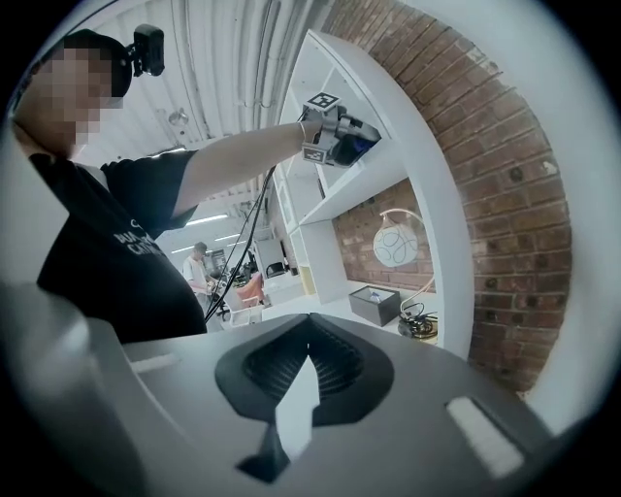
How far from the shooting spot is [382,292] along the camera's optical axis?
23.94 inches

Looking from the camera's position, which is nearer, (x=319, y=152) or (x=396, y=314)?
(x=319, y=152)

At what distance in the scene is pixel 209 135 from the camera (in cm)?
148.7

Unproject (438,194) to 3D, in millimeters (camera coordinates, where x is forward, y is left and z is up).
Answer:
(225, -247, 99)

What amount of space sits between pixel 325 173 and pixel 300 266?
0.755 meters

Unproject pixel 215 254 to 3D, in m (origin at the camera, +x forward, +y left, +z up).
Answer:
(4.022, 2.906, -0.290)

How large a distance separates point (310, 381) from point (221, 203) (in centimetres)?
411.5

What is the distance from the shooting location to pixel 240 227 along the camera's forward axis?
420.7cm

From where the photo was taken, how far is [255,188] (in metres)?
2.835

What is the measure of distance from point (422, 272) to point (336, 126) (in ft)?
1.997

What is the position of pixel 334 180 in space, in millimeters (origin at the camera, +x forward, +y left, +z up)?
(494, -82, 232)

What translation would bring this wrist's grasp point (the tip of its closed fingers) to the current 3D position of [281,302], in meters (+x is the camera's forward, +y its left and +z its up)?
(1.494, 0.328, -0.601)

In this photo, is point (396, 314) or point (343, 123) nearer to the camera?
point (343, 123)

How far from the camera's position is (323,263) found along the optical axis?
35.53 inches

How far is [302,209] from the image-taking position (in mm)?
889

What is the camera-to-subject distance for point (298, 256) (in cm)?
112.8

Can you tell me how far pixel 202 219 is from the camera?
11.354ft

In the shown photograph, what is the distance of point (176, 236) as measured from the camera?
348.3 cm

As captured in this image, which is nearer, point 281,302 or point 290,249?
point 281,302

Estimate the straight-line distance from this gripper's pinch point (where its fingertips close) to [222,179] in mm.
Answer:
283

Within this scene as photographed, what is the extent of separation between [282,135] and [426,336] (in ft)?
2.089

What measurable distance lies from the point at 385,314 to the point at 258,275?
2802 mm

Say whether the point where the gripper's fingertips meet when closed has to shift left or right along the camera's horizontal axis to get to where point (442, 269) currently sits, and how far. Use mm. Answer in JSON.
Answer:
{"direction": "right", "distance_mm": 244}

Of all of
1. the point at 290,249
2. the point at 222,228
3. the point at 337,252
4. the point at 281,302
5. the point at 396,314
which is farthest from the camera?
the point at 222,228

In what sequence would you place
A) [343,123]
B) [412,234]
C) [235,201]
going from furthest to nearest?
[235,201]
[412,234]
[343,123]

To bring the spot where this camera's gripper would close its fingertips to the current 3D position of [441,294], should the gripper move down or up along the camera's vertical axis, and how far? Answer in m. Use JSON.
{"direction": "down", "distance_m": 0.037}

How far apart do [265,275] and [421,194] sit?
306.5 centimetres
